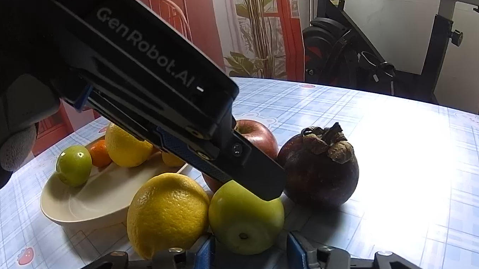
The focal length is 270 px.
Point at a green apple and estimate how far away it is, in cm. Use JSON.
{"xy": [246, 218], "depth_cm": 14.2}
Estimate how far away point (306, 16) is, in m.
1.20
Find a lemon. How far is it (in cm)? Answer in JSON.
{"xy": [167, 213], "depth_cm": 15.3}
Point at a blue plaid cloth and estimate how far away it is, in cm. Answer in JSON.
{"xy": [446, 187], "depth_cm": 21.9}
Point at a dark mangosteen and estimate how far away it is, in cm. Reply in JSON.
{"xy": [321, 171], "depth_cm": 17.5}
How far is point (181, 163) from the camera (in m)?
0.26
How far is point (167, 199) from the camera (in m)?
0.16
